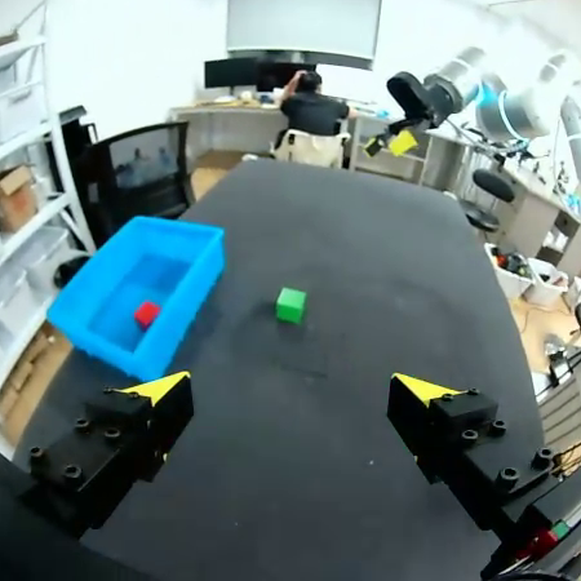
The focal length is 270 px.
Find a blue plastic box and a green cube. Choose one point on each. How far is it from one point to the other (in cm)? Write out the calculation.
Blue plastic box: at (165, 264), depth ≈ 41.6 cm
Green cube: at (292, 300), depth ≈ 34.3 cm
Difference in the image plane ≈ 21.3 cm
Depth difference = 41.6 − 34.3 = 7.3 cm
Total distance = √(difference in the image plane² + depth difference²) = √(21.3² + 7.3²) = 22.5 cm
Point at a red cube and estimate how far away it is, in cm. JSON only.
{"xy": [145, 315], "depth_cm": 30.2}
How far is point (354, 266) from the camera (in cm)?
45.1
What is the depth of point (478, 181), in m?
1.276
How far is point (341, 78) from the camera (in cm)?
249.8
